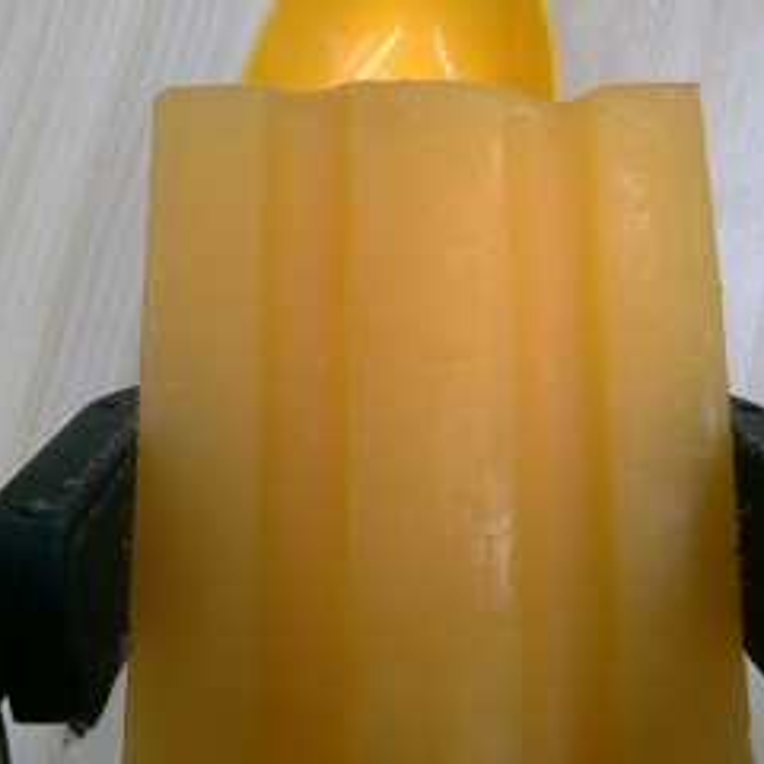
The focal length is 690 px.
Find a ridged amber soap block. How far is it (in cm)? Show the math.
Location: (434, 577)
Opposite edges: (141, 423), (727, 423)
Apparent size = 727 - 141 = 586 px
True size: about 6.6 cm
Distance from the camera = focal length * true size / apparent size = 690 * 6.6 / 586 = 7.8 cm
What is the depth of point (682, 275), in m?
0.08
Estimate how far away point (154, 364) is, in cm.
7.9
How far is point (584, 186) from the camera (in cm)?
8.0
